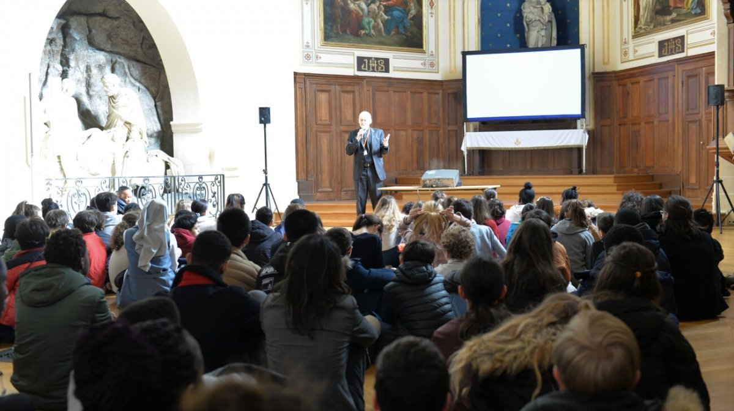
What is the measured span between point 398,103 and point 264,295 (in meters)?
10.6

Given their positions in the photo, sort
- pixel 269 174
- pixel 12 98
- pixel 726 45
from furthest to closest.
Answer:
pixel 269 174 > pixel 726 45 > pixel 12 98

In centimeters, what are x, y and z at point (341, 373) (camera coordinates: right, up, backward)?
(-9, -59, -262)

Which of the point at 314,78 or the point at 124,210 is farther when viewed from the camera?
the point at 314,78

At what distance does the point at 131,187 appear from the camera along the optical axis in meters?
10.1

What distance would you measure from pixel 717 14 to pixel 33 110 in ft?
31.0

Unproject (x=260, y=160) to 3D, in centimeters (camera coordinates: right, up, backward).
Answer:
(-171, 72, -1199)

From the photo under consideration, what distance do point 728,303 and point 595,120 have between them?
8095 millimetres

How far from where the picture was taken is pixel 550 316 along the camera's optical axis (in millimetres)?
2094

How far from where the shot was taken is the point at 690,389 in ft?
5.90

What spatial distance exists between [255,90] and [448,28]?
13.3 ft

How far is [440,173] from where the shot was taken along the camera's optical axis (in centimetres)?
1052

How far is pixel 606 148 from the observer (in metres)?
13.3

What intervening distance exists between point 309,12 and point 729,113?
6.72 m

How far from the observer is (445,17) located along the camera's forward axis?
45.1 feet

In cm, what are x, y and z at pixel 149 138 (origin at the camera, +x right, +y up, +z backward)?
(-337, 104, -1155)

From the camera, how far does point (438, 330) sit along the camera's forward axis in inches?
103

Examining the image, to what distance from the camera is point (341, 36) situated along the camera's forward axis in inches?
509

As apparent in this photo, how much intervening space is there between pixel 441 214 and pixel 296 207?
1.08 meters

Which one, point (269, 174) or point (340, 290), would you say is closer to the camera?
point (340, 290)

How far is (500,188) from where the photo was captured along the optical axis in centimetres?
1255

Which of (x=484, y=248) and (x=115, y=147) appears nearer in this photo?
(x=484, y=248)

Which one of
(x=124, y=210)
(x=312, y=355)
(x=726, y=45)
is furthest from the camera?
(x=726, y=45)
